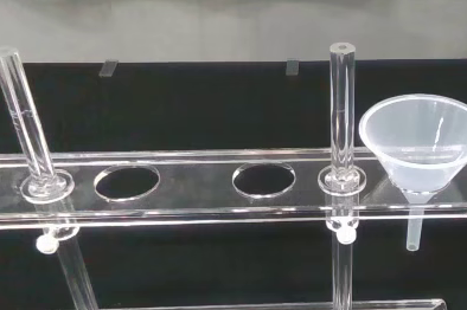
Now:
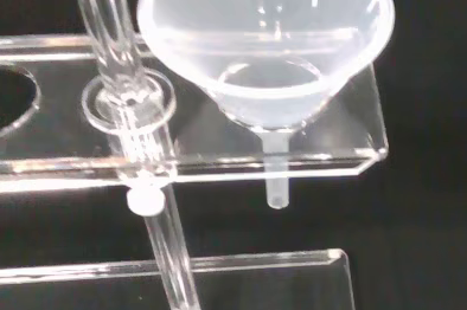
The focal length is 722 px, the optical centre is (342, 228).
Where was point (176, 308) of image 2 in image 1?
out of view
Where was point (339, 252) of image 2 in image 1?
[440, 301]
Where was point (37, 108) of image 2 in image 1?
[293, 183]
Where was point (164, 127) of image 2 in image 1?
[357, 194]
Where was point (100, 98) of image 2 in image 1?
[327, 178]
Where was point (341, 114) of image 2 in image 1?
[457, 187]
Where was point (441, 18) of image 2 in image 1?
out of view
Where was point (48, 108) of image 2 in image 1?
[299, 183]
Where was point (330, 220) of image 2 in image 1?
[432, 283]
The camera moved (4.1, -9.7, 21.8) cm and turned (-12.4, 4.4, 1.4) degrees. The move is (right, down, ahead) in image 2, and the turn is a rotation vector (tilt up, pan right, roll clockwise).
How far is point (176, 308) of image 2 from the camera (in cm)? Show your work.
In image 1: out of view, so can't triangulate
Estimated depth ≈ 40.2 cm
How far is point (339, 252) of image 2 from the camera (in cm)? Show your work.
In image 1: (440, 301)
Lens distortion: small
Corrected for the turn = (440, 301) rotated by (12.4, -4.4, -1.4) degrees = (384, 142)
Shift in y = 142 − 252 = -110 px
Pixels from centre = 142 − 228 = -86 px
Depth = (focal length × move down − pixels from centre × move ahead) ÷ shift = (722 × (-9.7) − (-86) × 21.8) ÷ (-110) = (-7003.4 − (-1874.8)) ÷ (-110) = -5128.6 ÷ (-110) = 46.6 cm
